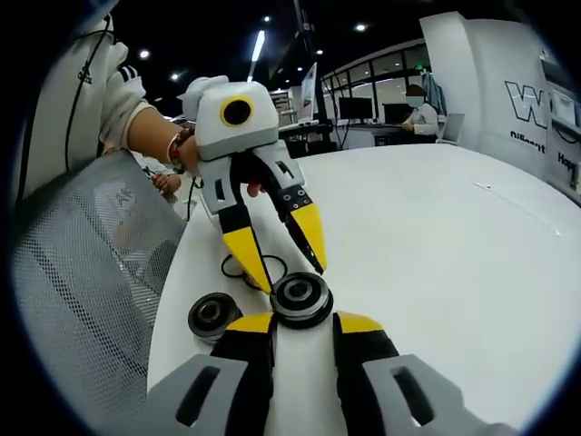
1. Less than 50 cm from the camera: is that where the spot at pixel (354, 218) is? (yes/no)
yes
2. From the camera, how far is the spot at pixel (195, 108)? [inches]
It's roughly 5 in from the lens.
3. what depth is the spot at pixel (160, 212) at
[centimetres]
The camera is 26 cm from the spot at pixel (160, 212).
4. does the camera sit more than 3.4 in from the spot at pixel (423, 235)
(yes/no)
yes
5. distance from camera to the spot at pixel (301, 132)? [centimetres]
Roughly 69 cm from the viewpoint.
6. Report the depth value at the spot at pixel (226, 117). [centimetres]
The depth is 13 cm.
